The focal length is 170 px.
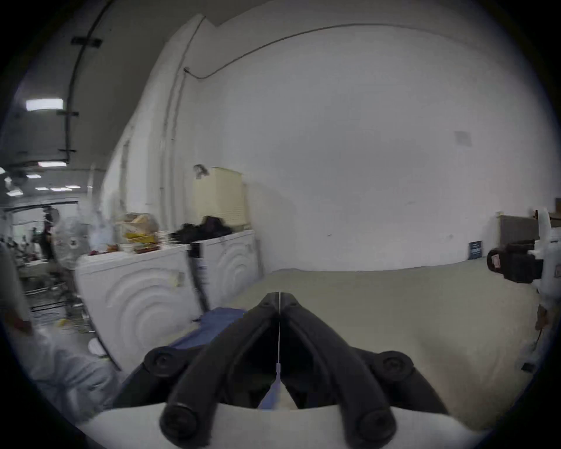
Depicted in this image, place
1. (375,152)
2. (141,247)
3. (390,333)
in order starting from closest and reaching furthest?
(390,333) < (141,247) < (375,152)

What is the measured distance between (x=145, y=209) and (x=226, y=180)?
895 mm

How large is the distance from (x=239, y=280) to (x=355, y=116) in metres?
1.513

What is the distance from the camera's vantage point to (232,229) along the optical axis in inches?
45.10

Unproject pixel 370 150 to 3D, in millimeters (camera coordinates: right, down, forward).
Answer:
(651, -542, 1013)

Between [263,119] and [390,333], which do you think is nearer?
[390,333]

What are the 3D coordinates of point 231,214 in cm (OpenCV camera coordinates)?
(-37.3, -8.2, 122.8)

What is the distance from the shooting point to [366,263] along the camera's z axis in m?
1.097

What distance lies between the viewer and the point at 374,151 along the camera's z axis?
999 mm

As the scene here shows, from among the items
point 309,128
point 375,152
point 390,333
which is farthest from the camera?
point 309,128

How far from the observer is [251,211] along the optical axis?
1.494m

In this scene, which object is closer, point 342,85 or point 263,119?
point 342,85

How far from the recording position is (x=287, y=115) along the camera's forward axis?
1.257 meters

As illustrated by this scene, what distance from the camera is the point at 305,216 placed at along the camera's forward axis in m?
1.279

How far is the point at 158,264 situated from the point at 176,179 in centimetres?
131.3

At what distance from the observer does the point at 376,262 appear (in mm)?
1063

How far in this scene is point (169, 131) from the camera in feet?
4.620

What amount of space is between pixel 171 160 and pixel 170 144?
0.193 metres

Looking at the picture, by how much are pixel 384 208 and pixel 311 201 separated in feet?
1.810

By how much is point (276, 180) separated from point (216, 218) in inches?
23.78

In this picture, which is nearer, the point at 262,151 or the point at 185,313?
the point at 185,313

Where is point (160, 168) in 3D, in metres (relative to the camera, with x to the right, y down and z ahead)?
(-1.250, -0.588, 1.369)

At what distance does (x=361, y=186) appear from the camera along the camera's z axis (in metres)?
1.071
